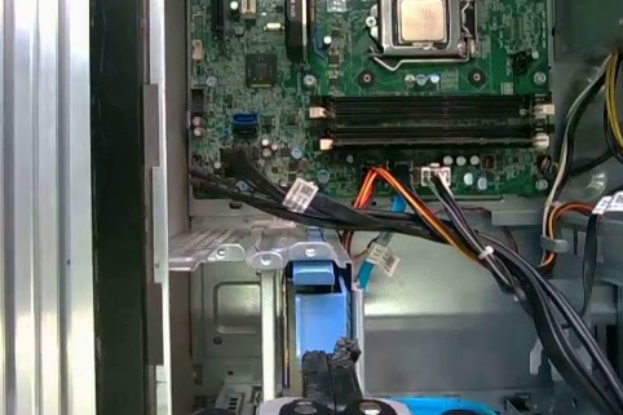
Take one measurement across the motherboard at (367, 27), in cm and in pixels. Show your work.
True span ≈ 24.4 cm
Edge pixels: (190, 27), (547, 27)
Apparent span = 547 − 190 = 357 px
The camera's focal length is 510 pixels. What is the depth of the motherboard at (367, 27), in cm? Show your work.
Distance from the camera = focal length × true span ÷ apparent span = 510 × 24.4 ÷ 357 = 34.9 cm
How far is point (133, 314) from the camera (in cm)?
18.9
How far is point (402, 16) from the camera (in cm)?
34.3
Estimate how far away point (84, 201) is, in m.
0.363
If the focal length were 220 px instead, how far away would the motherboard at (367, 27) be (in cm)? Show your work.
Distance from the camera = focal length × true span ÷ apparent span = 220 × 24.4 ÷ 357 = 15.0 cm
